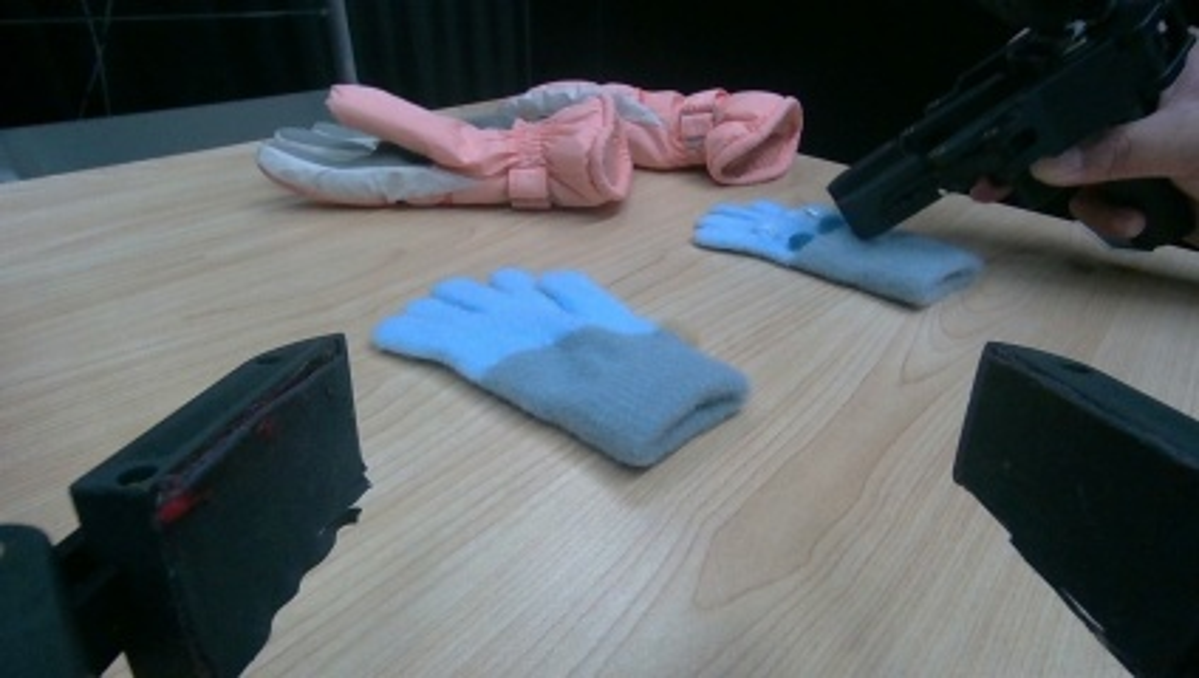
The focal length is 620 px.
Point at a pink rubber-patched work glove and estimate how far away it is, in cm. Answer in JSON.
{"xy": [722, 131], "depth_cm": 38.8}
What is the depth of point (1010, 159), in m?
0.25
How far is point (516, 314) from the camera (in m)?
0.24
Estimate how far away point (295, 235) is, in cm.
32.0
